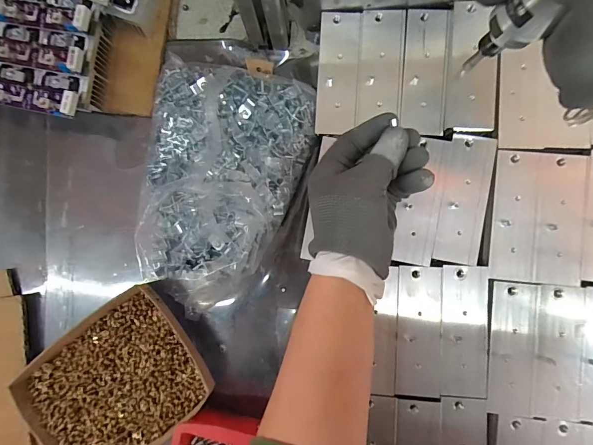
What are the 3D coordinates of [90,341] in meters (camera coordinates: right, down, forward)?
(-0.213, 0.123, 0.377)

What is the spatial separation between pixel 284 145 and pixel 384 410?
0.905ft

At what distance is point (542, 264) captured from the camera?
1.175ft

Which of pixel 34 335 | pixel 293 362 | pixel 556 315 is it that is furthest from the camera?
pixel 34 335

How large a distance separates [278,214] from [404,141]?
0.150m

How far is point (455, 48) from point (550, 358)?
1.009 feet

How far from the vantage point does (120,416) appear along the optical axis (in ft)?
1.241

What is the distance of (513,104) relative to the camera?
1.184ft

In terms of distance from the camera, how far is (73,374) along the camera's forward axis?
0.380m

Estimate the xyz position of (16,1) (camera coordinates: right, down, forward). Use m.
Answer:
(-0.279, -0.220, 0.362)

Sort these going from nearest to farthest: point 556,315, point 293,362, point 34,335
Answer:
point 293,362, point 556,315, point 34,335

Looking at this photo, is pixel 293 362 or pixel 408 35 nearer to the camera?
pixel 293 362

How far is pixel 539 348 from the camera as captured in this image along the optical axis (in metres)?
0.354

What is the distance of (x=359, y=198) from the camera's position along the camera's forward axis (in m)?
0.266

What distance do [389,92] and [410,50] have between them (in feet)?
0.151

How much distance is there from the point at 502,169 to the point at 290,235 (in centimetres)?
22.0

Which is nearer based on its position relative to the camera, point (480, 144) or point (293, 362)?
point (293, 362)

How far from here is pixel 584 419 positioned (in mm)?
351

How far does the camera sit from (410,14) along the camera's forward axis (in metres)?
0.368

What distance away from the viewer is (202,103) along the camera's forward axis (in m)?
0.355

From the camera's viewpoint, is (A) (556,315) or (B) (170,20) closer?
(A) (556,315)

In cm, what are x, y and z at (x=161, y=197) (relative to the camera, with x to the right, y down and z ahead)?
(-14.3, -2.6, 38.8)

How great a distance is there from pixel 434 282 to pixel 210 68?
30.6 centimetres
